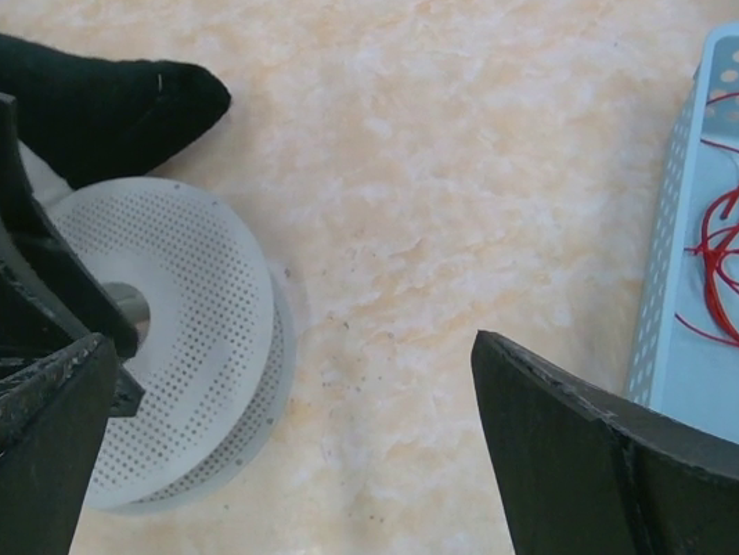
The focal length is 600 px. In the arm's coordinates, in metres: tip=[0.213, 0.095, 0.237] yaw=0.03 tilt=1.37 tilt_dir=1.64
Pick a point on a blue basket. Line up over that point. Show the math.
Blue basket: at (694, 375)
Where the gripper would land: (370, 483)
Gap right in the image ≈ 0.188 m
Gap up in the image ≈ 0.052 m
Image right, in the arm's axes = (cos(yaw), sin(yaw)) = (cos(0.03), sin(0.03)) = (1.000, 0.030)
Image up, in the arm's axes = (-sin(yaw), cos(yaw)) = (-0.030, 1.000)
Move = gap right · image right + gap up · image up = 0.188 · (1.000, 0.030) + 0.052 · (-0.030, 1.000) = (0.186, 0.058) m
New position = tip + move = (0.213, 0.095) + (0.186, 0.058) = (0.399, 0.153) m
Distance to move = √(0.186² + 0.058²) = 0.195 m
Already lined up (within 0.02 m)? 0.195 ≥ 0.02, so no
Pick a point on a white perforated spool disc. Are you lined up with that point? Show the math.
White perforated spool disc: at (159, 238)
Where the gripper would land: (370, 483)
Gap right in the image ≈ -0.115 m
Gap up in the image ≈ 0.133 m
Image right, in the arm's axes = (cos(yaw), sin(yaw)) = (cos(0.03), sin(0.03)) = (1.000, 0.030)
Image up, in the arm's axes = (-sin(yaw), cos(yaw)) = (-0.030, 1.000)
Move = gap right · image right + gap up · image up = -0.115 · (1.000, 0.030) + 0.133 · (-0.030, 1.000) = (-0.119, 0.130) m
New position = tip + move = (0.213, 0.095) + (-0.119, 0.130) = (0.094, 0.225) m
Distance to move = √((-0.119)² + 0.130²) = 0.176 m
Lined up (within 0.02 m)? 0.176 ≥ 0.02, so no
